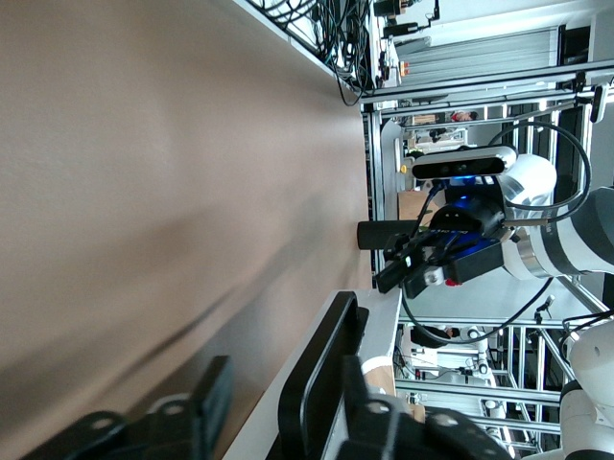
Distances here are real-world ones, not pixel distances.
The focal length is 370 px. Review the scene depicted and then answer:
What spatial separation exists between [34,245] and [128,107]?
128 mm

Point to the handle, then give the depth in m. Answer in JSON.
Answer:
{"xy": [320, 369], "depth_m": 0.232}

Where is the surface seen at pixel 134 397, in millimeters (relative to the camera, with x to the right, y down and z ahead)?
(-135, 126, 284)

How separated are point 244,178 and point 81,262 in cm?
25.3

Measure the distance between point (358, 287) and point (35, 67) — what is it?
3.723 feet

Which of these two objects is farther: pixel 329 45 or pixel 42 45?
pixel 329 45

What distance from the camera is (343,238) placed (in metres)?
1.057

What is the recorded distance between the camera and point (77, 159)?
0.793 feet

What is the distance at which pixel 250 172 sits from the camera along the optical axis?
19.27 inches

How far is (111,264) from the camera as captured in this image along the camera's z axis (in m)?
0.267

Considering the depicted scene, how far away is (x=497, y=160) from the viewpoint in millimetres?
404

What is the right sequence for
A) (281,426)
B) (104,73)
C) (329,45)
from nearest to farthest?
1. (281,426)
2. (104,73)
3. (329,45)

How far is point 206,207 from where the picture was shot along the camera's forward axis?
38.6 cm

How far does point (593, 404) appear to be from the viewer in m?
0.489

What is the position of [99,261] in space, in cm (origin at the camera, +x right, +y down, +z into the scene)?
(-14.6, 1.9, 25.6)

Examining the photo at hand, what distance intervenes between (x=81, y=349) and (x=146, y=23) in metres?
0.259

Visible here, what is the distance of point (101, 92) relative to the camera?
262 mm

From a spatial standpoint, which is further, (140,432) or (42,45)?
(42,45)
